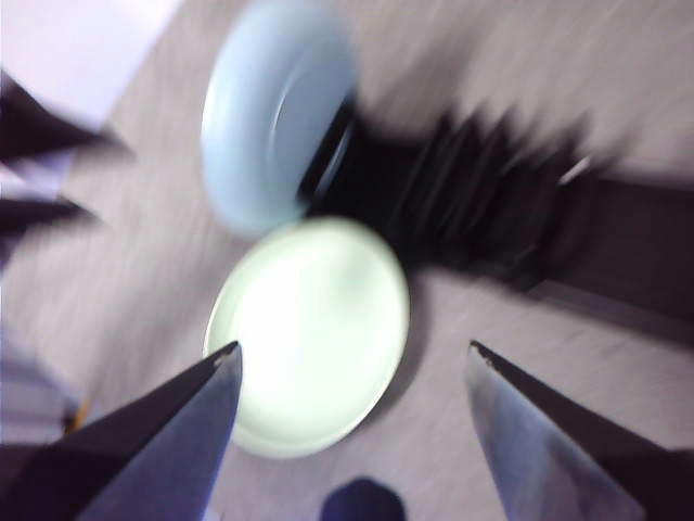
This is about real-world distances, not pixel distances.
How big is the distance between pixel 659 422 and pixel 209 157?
33.2 centimetres

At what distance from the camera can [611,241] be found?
0.34 metres

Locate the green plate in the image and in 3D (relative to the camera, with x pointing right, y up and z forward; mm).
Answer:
(316, 327), at (-35, -61, 434)

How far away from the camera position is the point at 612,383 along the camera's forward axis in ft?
1.02

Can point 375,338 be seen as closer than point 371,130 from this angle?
Yes

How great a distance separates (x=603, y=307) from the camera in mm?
327

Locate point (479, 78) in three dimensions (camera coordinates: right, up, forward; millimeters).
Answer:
(116, 169, 458)

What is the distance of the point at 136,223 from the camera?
2.049ft

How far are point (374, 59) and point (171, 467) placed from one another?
1.702 feet

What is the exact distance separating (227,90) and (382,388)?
235 millimetres

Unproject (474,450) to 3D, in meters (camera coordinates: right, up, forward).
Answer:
(0.081, -0.132, 0.336)

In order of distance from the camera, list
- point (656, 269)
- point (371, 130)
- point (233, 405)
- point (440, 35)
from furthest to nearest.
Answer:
point (440, 35), point (371, 130), point (656, 269), point (233, 405)

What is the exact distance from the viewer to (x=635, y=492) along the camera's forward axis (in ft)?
0.22

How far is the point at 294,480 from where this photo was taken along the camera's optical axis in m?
0.39

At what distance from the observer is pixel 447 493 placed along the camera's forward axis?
0.33m

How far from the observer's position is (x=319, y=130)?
415 mm

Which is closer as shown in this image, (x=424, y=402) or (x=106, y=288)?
(x=424, y=402)

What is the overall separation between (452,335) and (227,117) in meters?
0.23
